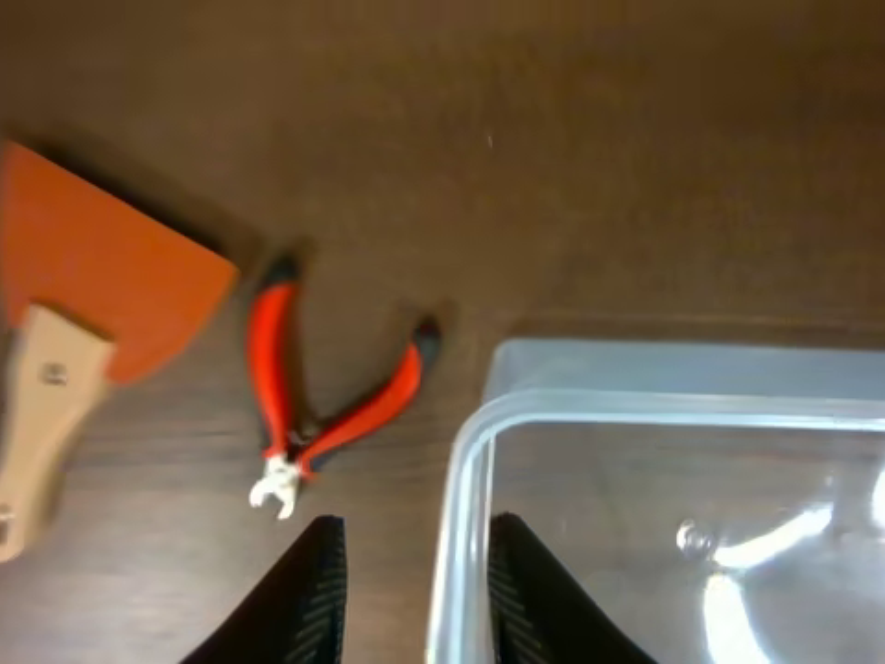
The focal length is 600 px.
Query: After a left-right mirror of this image, would the wooden handle sit in the right or left half?
Result: right
Query: Which side edge, left or right, would the container at x=758, y=487 leave the frame through if it took the longest horizontal path out?
Result: left
Query: For a narrow frame that holds only half the photo, left or right, which half should go in so the wooden handle is excluded?
Result: right
